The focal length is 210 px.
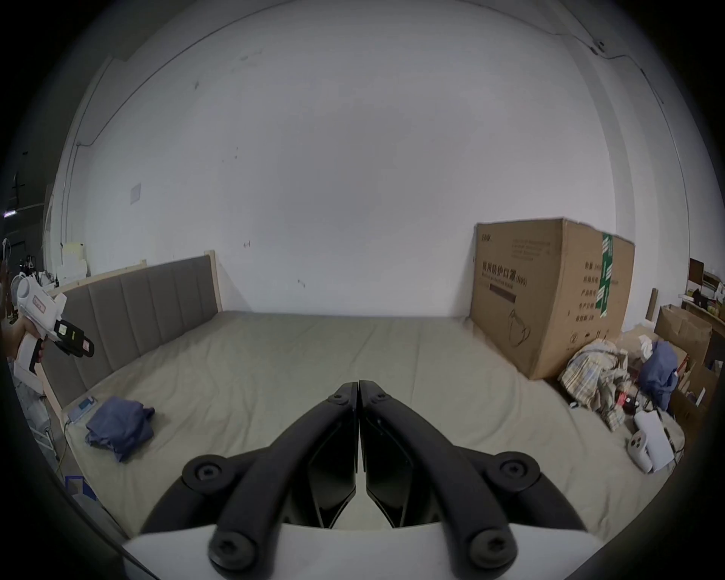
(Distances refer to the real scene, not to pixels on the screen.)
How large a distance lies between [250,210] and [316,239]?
0.440 m

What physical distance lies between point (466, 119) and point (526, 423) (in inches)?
53.36

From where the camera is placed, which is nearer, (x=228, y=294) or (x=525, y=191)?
(x=525, y=191)

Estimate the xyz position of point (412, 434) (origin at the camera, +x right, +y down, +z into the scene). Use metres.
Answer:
(0.017, 0.049, 0.061)

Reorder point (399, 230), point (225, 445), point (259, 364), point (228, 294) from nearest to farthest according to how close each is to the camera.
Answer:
point (225, 445) < point (259, 364) < point (399, 230) < point (228, 294)

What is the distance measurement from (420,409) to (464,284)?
0.793 meters

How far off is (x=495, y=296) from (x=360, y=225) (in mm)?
716

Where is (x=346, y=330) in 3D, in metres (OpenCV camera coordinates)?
(-0.074, 0.179, 0.939)

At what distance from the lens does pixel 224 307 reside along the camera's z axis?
1.219 metres

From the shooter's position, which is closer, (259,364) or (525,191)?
(259,364)

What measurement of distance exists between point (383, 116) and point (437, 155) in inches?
13.79

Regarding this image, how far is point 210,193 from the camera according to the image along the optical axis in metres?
1.044

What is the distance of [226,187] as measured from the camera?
1.030 metres

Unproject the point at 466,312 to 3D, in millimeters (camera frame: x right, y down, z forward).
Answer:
(575, 123, 1102)

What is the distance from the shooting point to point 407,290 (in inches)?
43.31

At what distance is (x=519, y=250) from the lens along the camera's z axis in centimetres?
63.4

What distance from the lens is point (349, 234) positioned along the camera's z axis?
105.5 cm

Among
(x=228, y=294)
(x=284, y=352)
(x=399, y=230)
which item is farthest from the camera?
(x=228, y=294)

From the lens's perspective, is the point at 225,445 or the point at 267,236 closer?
the point at 225,445

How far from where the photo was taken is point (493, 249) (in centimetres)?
82.9

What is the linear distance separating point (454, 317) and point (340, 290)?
2.068 feet

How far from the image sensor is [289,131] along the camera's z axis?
0.932 meters

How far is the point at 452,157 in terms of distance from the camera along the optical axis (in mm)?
907
